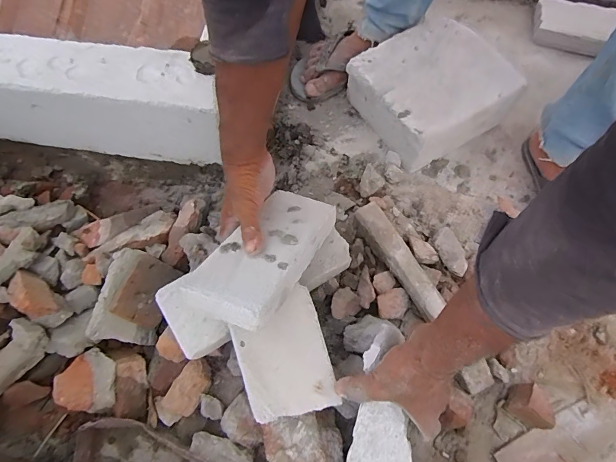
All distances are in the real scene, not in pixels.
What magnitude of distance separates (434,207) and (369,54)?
27.7 cm

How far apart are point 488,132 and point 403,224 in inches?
9.89

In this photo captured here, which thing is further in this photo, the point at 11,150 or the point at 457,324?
the point at 11,150

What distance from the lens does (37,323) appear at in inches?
20.23

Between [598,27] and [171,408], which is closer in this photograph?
[171,408]

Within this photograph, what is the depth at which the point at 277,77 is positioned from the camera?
15.87 inches

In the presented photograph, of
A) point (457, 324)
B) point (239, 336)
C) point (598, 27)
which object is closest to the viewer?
point (457, 324)

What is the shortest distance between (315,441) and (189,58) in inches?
21.45

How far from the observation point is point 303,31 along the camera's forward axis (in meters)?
0.386

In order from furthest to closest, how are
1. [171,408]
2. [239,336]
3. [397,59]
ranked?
[397,59]
[171,408]
[239,336]

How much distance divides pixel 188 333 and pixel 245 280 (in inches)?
4.85

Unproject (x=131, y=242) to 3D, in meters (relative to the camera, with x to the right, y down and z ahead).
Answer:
(-0.268, 0.018, 0.564)

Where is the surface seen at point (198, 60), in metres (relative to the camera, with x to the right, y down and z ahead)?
(-0.153, -0.236, 0.528)

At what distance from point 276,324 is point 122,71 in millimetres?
417

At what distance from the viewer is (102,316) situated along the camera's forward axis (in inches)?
19.79

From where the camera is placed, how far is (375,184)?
0.622 m

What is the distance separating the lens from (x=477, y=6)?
0.810m

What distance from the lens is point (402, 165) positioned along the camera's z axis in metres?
0.650

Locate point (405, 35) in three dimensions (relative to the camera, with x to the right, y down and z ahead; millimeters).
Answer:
(164, -327, 644)

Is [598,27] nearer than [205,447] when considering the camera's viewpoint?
No

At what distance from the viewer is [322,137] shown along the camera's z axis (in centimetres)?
68.9

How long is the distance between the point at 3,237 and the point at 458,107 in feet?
2.358

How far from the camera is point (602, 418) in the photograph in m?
0.498
